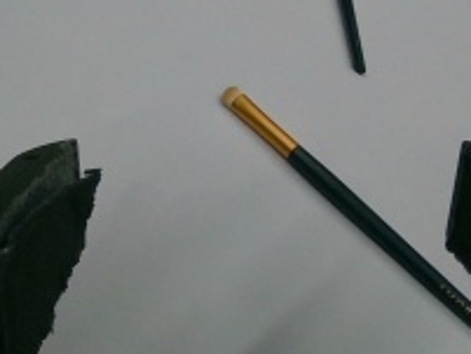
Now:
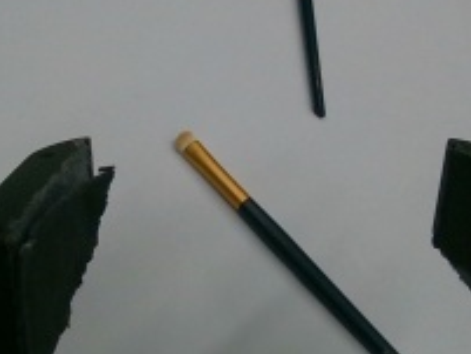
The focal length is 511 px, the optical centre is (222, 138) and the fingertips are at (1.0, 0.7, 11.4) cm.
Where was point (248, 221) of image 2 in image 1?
[300, 170]
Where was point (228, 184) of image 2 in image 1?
[276, 133]
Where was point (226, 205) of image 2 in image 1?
[275, 154]
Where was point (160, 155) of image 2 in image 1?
[207, 110]
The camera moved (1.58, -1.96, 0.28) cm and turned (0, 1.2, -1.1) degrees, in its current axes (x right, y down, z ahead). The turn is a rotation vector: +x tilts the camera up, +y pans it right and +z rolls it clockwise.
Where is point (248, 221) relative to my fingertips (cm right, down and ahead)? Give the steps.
Same point in image 1: (300, 170)
Lens distortion: small
Without the rotation = (300, 170) rotated by (0, -1.2, 1.1) degrees = (288, 171)
Parallax in y = 171 - 221 = -50 px
Pixels from centre = 171 - 138 = 33 px
Depth = (focal length × move down - pixels from centre × move ahead) / parallax = (511 × (-1.96) - 33 × 0.28) / (-50) = (-1001.56 - 9.24) / (-50) = -1010.8 / (-50) = 20.2 cm
Right of the camera = (x - centre x) × depth / focal length = (248 - 222) × 20.2 / 511 = 1.0 cm
Down from the camera = (y - centre y) × depth / focal length = (221 - 138) × 20.2 / 511 = 3.3 cm
From the fingertips = (right, down, depth) - fingertips = (1.0, 3.3, 20.2) - (1.0, 0.7, 11.4) = (0.0, 2.6, 8.8) cm
Between the fingers? no
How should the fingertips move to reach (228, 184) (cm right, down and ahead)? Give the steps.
Same point in image 1: (276, 133)
Lens distortion: small
Without the rotation = (276, 133) rotated by (0, -1.2, 1.1) degrees = (265, 134)
Parallax in y = 134 - 184 = -50 px
Pixels from centre = 134 - 138 = -4 px
Depth = (focal length × move down - pixels from centre × move ahead) / parallax = (511 × (-1.96) - (-4) × 0.28) / (-50) = (-1001.56 - (-1.12)) / (-50) = -1000.44 / (-50) = 20.0 cm
Right of the camera = (x - centre x) × depth / focal length = (228 - 222) × 20.0 / 511 = 0.2 cm
Down from the camera = (y - centre y) × depth / focal length = (184 - 138) × 20.0 / 511 = 1.8 cm
From the fingertips = (right, down, depth) - fingertips = (0.2, 1.8, 20.0) - (1.0, 0.7, 11.4) = (-0.8, 1.1, 8.6) cm
Between the fingers? no
